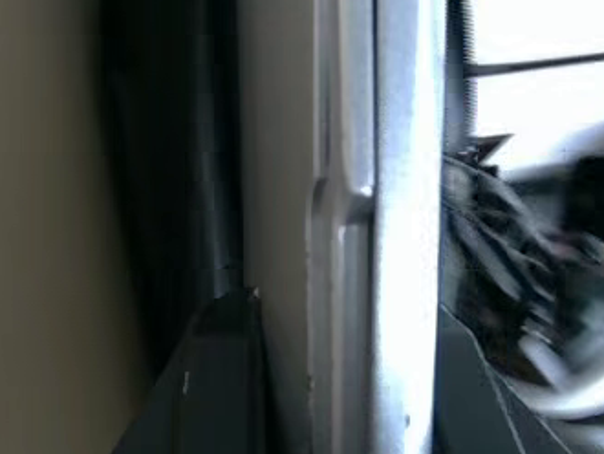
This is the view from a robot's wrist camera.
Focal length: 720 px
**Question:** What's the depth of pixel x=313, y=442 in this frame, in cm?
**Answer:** 6.1 cm

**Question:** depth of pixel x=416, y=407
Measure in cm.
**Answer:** 6.0 cm

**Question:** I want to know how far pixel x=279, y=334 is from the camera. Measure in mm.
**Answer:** 73 mm

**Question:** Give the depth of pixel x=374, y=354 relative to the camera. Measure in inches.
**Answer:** 2.3 in

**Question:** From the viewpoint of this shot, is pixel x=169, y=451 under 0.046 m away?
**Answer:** no

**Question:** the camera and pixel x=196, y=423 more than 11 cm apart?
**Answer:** no

